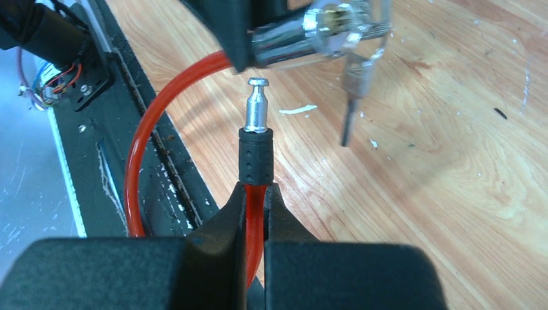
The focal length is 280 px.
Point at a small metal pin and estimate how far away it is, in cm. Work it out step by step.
Pixel: (257, 101)
Endpoints: (255, 131), (260, 78)
Size in pixels = sqrt((260 - 255)^2 + (131 - 78)^2) = 53 px
True size ≈ 2.3 cm
Distance from the camera = focal length * true size / size in pixels = 280 * 2.3 / 53 = 12.2 cm
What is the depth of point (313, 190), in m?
0.222
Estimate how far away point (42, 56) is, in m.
0.356
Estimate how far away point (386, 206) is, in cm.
19.9
